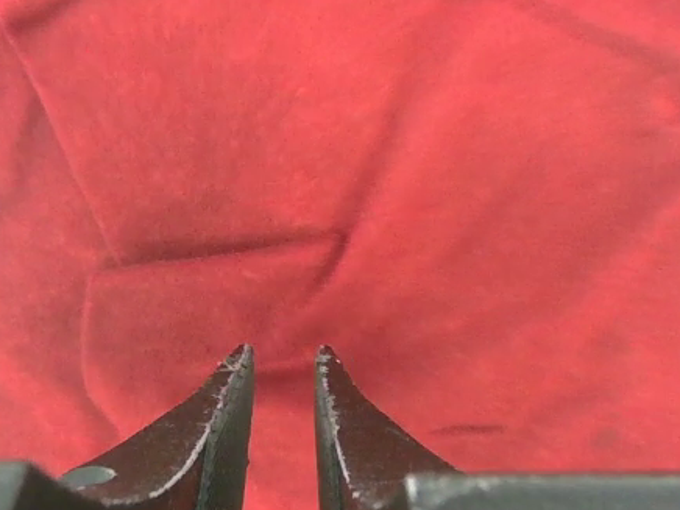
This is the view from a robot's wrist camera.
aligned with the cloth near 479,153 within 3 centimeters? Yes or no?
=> no
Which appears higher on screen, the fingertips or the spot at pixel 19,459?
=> the fingertips
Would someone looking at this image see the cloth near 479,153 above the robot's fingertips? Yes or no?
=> yes
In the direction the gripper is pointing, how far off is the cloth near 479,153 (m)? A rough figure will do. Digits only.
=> 0.06
